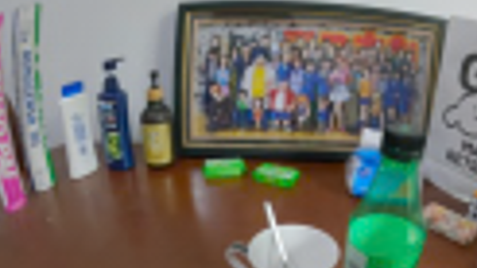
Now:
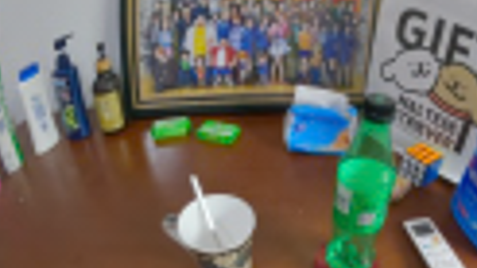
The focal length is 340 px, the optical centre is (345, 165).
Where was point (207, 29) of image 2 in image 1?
[266, 70]
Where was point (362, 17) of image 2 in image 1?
[420, 67]
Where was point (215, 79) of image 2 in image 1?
[272, 123]
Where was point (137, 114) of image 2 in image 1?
[187, 152]
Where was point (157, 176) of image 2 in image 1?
[205, 216]
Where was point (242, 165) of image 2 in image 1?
[304, 207]
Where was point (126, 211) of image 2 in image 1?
[175, 244]
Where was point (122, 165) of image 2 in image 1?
[170, 198]
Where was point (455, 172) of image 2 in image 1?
out of view
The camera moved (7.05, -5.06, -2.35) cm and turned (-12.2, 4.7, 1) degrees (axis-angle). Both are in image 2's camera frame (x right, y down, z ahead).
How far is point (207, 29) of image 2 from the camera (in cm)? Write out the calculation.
In image 1: (266, 70)
Lens distortion: too large to triangulate
Depth ≈ 65.9 cm
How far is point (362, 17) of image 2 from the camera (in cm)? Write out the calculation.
In image 1: (420, 67)
Lens distortion: too large to triangulate
Depth ≈ 73.4 cm
